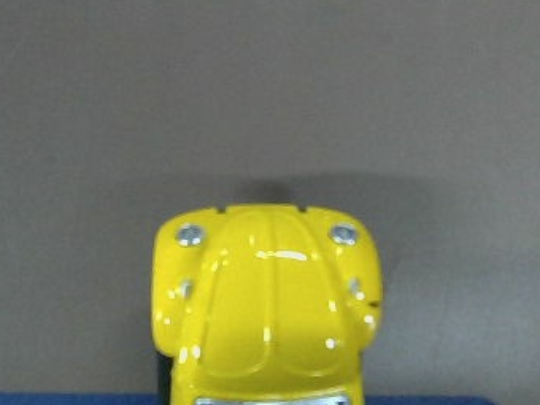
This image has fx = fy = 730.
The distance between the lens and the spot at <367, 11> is 186 millimeters.
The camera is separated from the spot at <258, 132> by 185 millimeters.
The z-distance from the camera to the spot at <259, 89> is 185 millimeters.
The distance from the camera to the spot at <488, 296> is 192 millimeters.
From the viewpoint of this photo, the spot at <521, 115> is 191 millimeters away.
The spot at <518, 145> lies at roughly 192 millimeters from the camera.
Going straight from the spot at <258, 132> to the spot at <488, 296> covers 72 millimeters.
